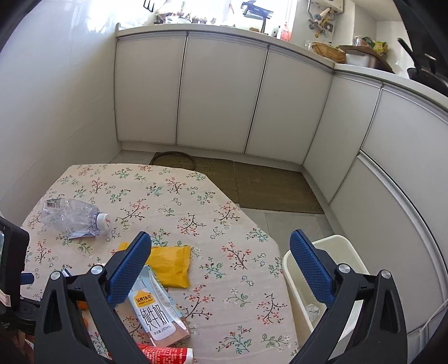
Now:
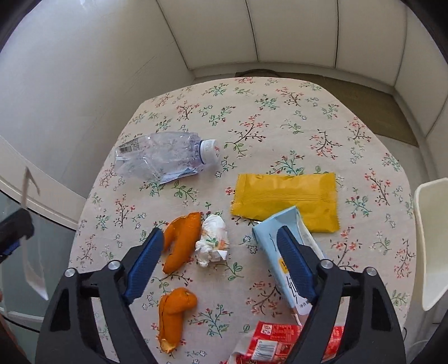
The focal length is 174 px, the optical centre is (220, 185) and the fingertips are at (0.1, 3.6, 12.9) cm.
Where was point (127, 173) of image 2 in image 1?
[49, 223]
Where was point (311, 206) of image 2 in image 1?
[167, 268]
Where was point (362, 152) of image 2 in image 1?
[225, 230]
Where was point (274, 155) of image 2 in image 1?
[147, 231]
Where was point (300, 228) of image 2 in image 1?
[151, 280]
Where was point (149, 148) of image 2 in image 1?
[66, 209]
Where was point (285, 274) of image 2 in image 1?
[138, 307]
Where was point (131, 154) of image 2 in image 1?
[54, 209]
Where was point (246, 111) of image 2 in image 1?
[137, 195]
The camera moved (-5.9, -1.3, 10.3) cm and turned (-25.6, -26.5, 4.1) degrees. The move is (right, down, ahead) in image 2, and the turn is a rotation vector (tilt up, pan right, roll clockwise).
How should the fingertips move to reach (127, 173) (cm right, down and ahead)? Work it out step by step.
In image 1: (49, 223)
Lens distortion: too large to triangulate
Depth by eye: about 26.4 cm
Right of the camera: about -15.8 cm
Down from the camera: about -2.0 cm
Offset = (right, down, depth) - fingertips = (-15.8, -2.0, 26.4) - (0.1, 3.6, 12.9) = (-15.9, -5.6, 13.5) cm
Is that point where the fingertips would close? no
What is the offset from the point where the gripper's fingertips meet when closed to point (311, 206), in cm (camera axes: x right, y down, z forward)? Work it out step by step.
In image 1: (167, 268)
Lens distortion: too large to triangulate
Depth by eye: about 18.0 cm
Right of the camera: about 10.6 cm
Down from the camera: about 2.4 cm
Offset = (right, down, depth) - fingertips = (10.6, 2.4, 18.0) - (0.1, 3.6, 12.9) = (10.5, -1.2, 5.1) cm
Is that point where the fingertips would close? no
